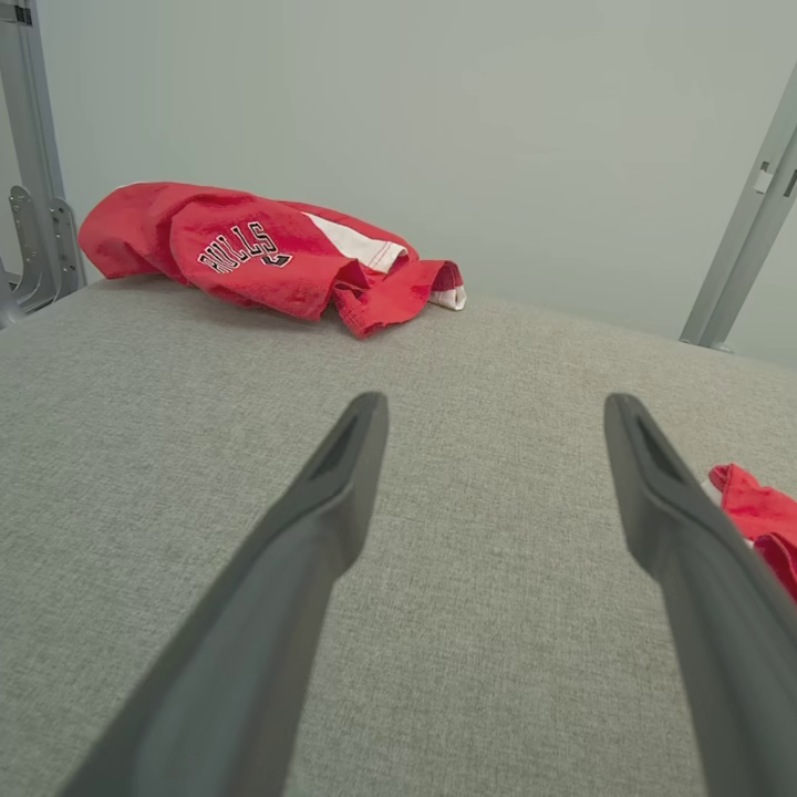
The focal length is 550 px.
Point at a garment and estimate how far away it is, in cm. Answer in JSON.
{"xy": [295, 258], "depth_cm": 36.5}
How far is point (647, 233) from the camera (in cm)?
66.7
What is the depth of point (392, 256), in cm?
43.3
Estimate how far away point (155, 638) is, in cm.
18.7
